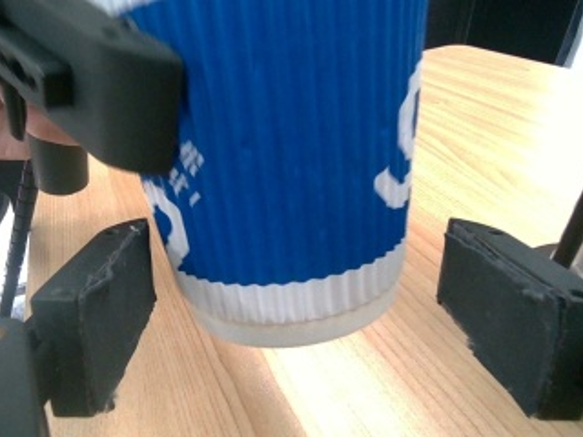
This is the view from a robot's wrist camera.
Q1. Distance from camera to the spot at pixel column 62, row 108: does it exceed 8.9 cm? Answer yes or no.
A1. no

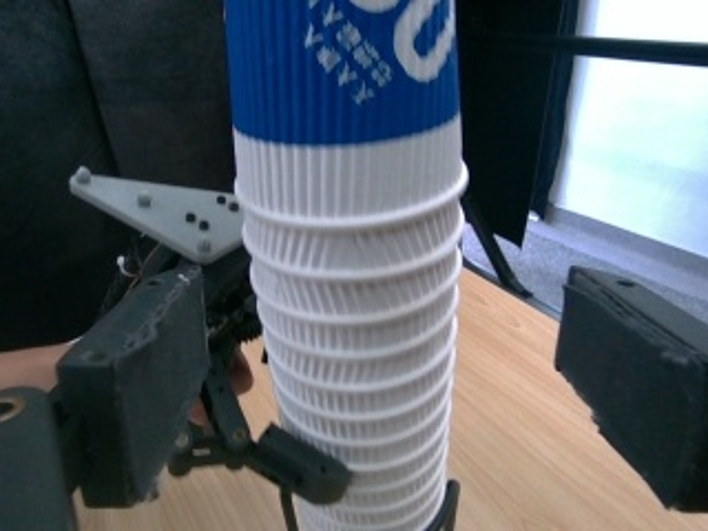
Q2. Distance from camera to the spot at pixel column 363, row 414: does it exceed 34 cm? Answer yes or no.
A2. no

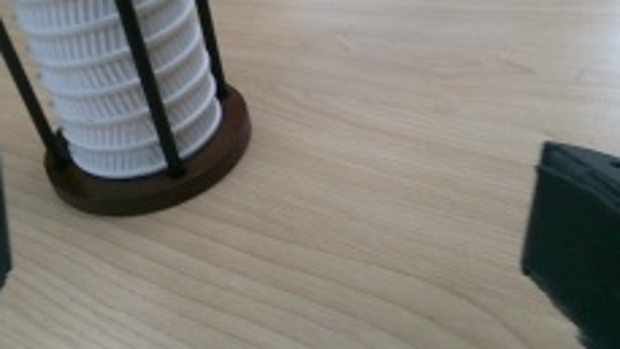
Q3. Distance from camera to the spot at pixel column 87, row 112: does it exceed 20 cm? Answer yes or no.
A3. yes

